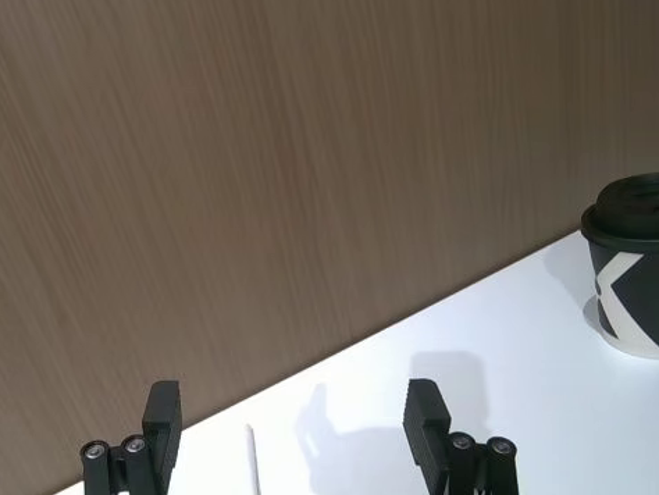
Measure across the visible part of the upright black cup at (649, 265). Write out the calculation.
Actual size ≈ 12.5 cm
Opposite edges: (649, 174), (649, 358)
Size in the image = 358 − 174 = 184 px
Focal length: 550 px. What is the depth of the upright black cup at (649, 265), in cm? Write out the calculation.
Depth = focal length × actual size / size in the image = 550 × 12.5 / 184 = 37.4 cm
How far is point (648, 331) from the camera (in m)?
0.365
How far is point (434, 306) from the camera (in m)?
0.509
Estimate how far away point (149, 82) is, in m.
0.350
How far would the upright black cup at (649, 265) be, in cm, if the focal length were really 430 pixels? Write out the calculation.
Depth = focal length × actual size / size in the image = 430 × 12.5 / 184 = 29.2 cm
